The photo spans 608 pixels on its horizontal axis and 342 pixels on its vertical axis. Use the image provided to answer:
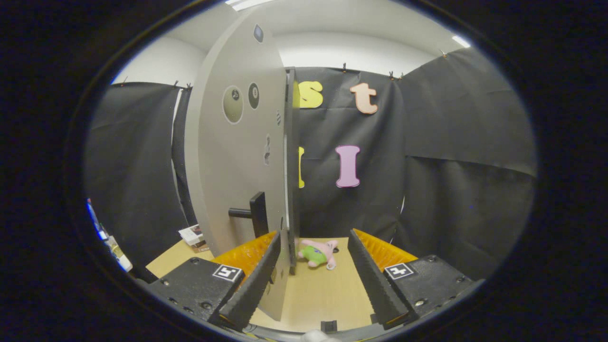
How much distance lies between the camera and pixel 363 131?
0.93 metres

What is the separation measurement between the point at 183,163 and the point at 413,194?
1.72m

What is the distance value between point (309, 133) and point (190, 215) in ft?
4.00

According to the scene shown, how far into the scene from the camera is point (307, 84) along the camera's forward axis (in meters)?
0.88

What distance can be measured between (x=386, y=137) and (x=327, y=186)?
1.819ft

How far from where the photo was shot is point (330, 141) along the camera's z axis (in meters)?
0.95

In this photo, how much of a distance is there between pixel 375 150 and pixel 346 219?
0.59 meters

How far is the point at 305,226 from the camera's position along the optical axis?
1.08 m

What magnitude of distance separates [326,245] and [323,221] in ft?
1.36

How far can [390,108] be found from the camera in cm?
88.3

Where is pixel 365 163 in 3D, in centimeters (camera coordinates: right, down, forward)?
(37.3, -10.3, 97.4)

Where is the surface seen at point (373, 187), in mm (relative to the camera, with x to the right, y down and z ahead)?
(448, 84, 1009)

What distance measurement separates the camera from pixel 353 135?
0.94m

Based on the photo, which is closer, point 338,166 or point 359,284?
point 359,284

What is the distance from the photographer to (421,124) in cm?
72.8

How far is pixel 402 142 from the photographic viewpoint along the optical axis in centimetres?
92.5

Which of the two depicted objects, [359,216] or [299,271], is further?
[359,216]

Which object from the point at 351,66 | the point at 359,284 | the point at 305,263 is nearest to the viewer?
the point at 359,284

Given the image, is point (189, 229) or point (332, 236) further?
point (332, 236)

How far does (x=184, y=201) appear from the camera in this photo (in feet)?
3.21

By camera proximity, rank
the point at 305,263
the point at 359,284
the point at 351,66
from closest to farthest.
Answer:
the point at 359,284 < the point at 305,263 < the point at 351,66

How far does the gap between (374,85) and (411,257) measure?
119.6 centimetres

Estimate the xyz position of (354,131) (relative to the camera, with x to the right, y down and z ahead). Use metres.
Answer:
(0.296, -0.339, 0.934)
